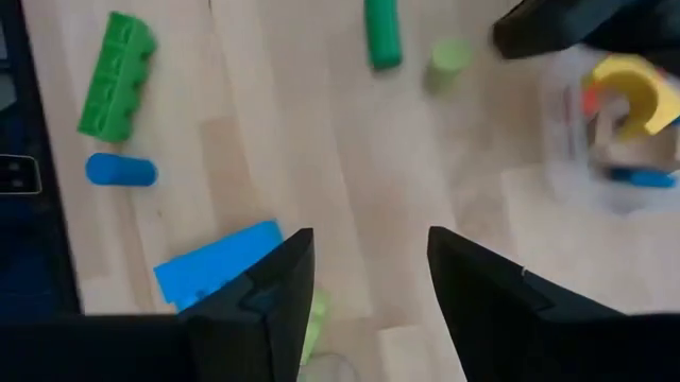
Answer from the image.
Is the surface at <525, 137> at less than 200 mm from the camera?
a) No
b) Yes
a) No
Quick one: depth of the surface at <202, 153>?
a) 603 mm
b) 371 mm
c) 228 mm
d) 982 mm
b) 371 mm
Distance of the surface at <243, 54> relative to the surface at <307, 18>?
a) 53 mm
b) 26 mm
c) 37 mm
d) 76 mm
d) 76 mm
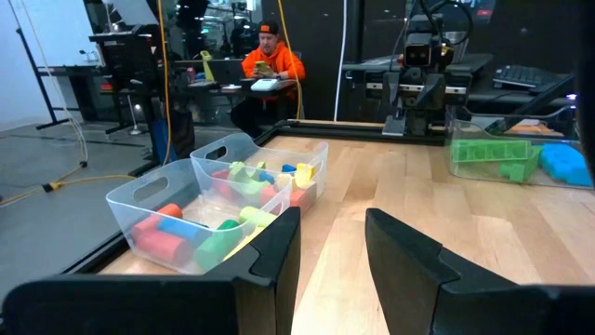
Is the surface at <177, 99> at less than 1000 mm from the camera?
a) No
b) Yes
a) No
Quick one: depth of the surface at <343, 181>?
a) 1084 mm
b) 552 mm
b) 552 mm
Distance of the surface at <343, 181> relative to the surface at <135, 80>?
a) 920 mm
b) 2529 mm
c) 1525 mm
b) 2529 mm
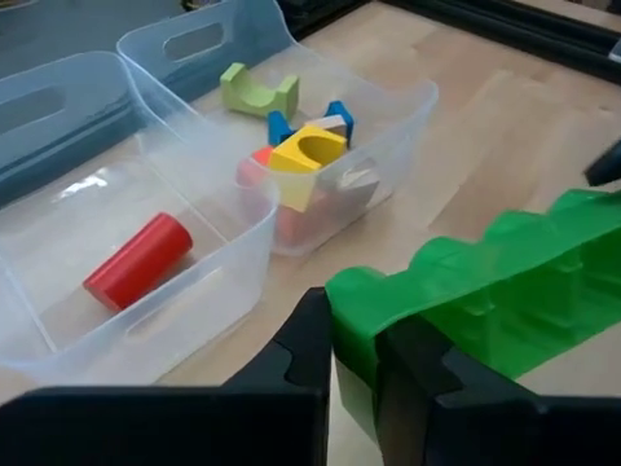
Is the surface at <44, 20> at less than 3000 mm from the camera?
a) Yes
b) No
a) Yes
Quick one: depth of the surface at <333, 262>?
a) 148 mm
b) 526 mm
c) 279 mm
d) 992 mm
c) 279 mm
Distance of the surface at <87, 308> relative to the surface at <44, 20>?
a) 3950 mm
b) 1611 mm
c) 2522 mm
c) 2522 mm
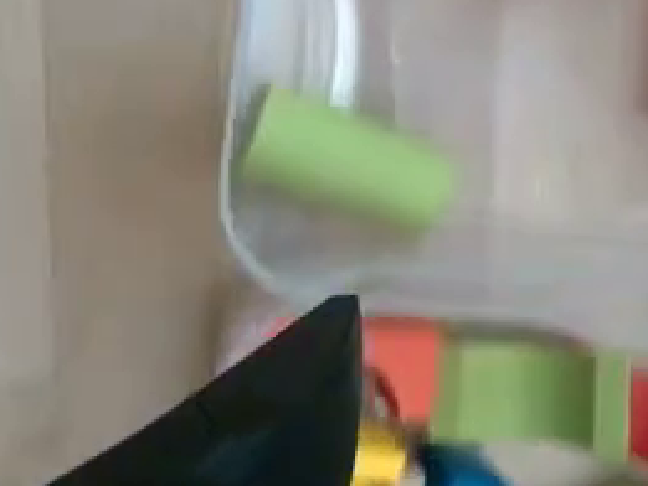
Is the surface at <58, 469> at less than 100 mm from the camera?
a) Yes
b) No
b) No
Quick one: depth of the surface at <540, 231>?
a) 61 mm
b) 282 mm
c) 131 mm
d) 608 mm
b) 282 mm
Distance of the surface at <58, 469> relative to the surface at <396, 231>?
a) 583 mm
b) 274 mm
c) 1240 mm
d) 129 mm
d) 129 mm
